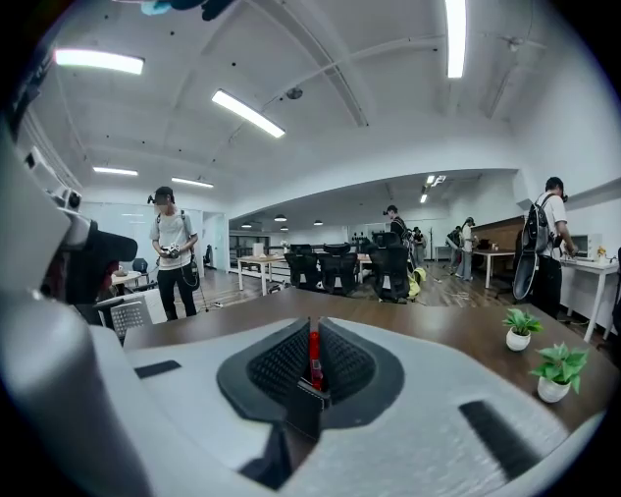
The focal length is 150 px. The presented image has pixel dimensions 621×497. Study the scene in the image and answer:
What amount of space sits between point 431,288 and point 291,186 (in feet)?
13.431

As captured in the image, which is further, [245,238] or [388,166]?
[245,238]

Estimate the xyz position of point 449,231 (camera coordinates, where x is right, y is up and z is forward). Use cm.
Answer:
(453.9, 54.4, 370.9)

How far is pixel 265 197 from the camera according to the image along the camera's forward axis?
423.3cm

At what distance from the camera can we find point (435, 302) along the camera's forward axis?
1.970 m

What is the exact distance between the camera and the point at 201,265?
15.169 feet

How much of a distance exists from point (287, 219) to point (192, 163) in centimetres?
378.5

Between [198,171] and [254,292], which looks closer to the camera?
[254,292]

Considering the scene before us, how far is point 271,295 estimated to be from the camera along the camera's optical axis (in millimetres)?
753

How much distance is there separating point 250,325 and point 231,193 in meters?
6.411

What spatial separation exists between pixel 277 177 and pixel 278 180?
108mm

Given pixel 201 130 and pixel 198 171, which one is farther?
pixel 198 171

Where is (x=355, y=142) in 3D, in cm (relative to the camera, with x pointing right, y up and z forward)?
(92.6, 218.0, 258.1)

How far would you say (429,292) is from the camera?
2418mm

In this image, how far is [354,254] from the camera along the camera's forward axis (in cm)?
179.9

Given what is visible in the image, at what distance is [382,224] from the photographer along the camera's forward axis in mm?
4549

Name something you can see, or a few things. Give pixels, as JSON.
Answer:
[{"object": "red pen", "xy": [314, 358]}]

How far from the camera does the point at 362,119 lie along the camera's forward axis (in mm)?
2240
